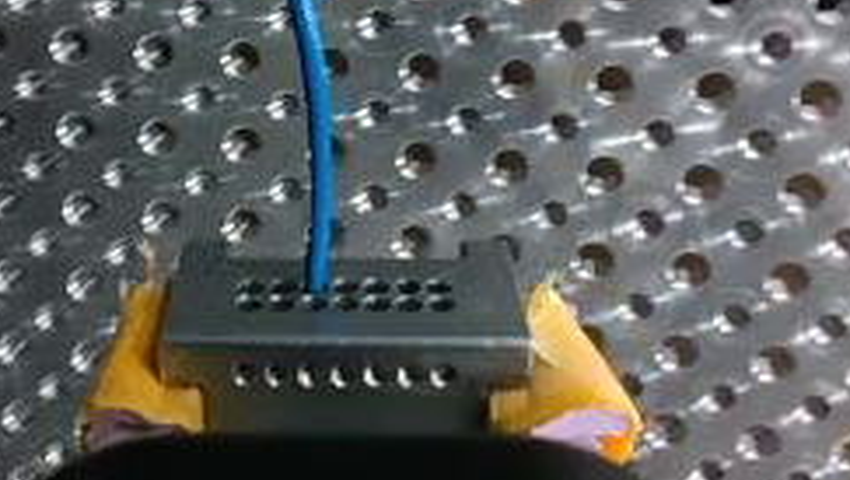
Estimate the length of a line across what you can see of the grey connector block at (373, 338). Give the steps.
Physical size ≈ 4.3 cm
Opposite edges: (162, 338), (529, 338)
Size in pixels = 529 − 162 = 367 px
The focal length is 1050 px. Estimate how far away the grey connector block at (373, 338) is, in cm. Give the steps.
Distance = focal length × physical size ÷ size in pixels = 1050 × 4.3 ÷ 367 = 12.3 cm
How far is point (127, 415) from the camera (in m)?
0.123
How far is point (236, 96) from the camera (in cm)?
23.7
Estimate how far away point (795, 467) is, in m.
0.241
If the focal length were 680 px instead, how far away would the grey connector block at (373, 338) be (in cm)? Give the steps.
Distance = focal length × physical size ÷ size in pixels = 680 × 4.3 ÷ 367 = 8.0 cm
